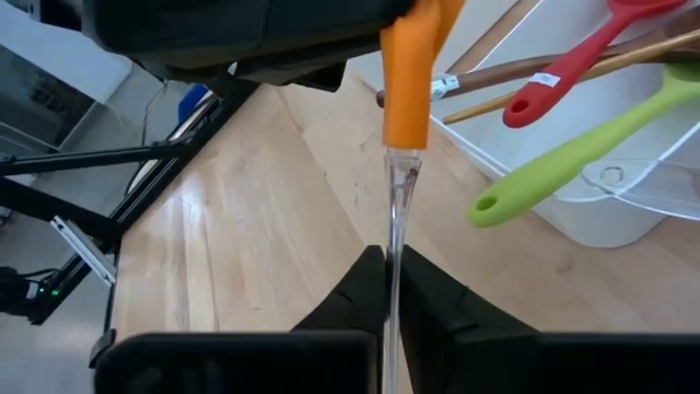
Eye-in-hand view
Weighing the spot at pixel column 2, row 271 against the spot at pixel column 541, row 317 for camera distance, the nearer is the spot at pixel column 541, row 317.
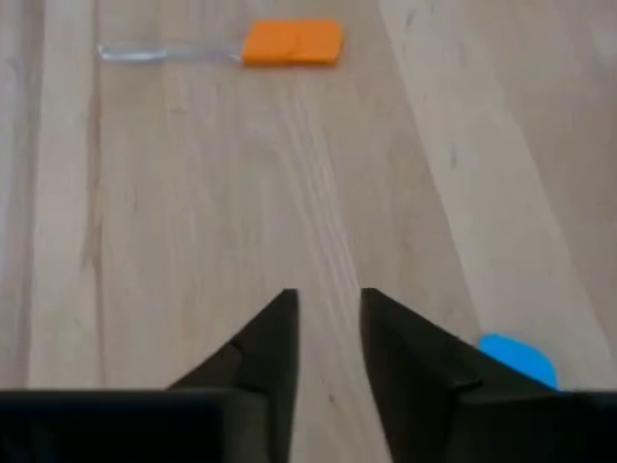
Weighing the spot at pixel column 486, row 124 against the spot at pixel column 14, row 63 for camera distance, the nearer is the spot at pixel column 486, row 124.
